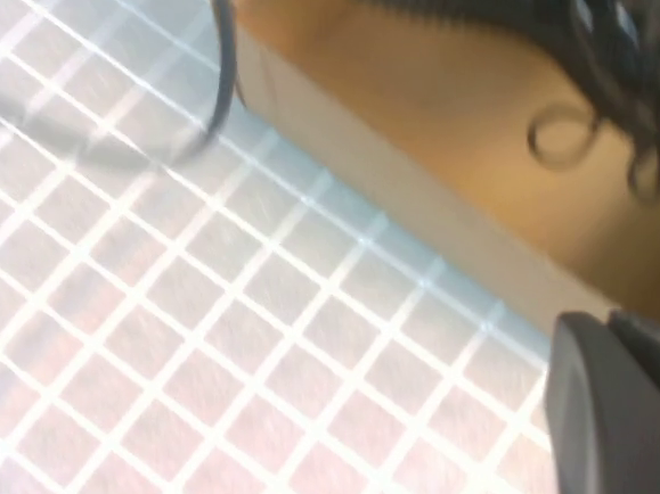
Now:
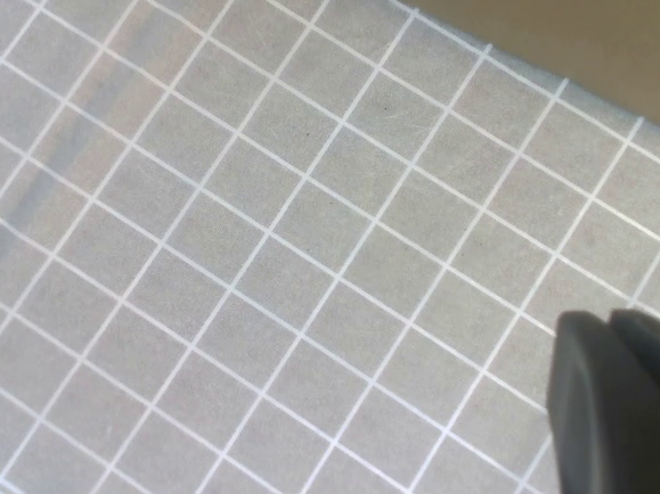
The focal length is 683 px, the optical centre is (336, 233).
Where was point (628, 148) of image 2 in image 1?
hidden
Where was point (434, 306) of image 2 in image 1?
[405, 470]
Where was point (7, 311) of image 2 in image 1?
[3, 450]
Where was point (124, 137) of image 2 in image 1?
[131, 290]
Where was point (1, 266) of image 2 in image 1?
[2, 406]
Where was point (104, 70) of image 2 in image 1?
[118, 227]
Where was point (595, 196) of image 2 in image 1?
hidden
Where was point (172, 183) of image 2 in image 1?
[170, 336]
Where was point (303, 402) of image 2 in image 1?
out of view
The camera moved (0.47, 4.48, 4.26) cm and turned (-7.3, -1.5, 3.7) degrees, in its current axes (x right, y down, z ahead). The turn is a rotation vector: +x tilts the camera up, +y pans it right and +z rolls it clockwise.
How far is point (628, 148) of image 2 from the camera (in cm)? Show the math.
Same point in image 1: hidden, so can't triangulate
Depth by eye ≈ 39.8 cm
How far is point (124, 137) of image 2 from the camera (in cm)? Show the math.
Same point in image 1: (131, 290)
Lens distortion: small
Without the rotation = (131, 290) rotated by (7.3, 1.5, -3.7) degrees = (152, 215)
Shift in y = 215 − 137 = 78 px
Pixels from centre = 215 − 233 = -18 px
Depth = (focal length × move down − pixels from centre × move ahead) / shift = (683 × 4.48 − (-18) × 4.26) / 78 = (3059.84 − (-76.68)) / 78 = 3136.52 / 78 = 40.2 cm
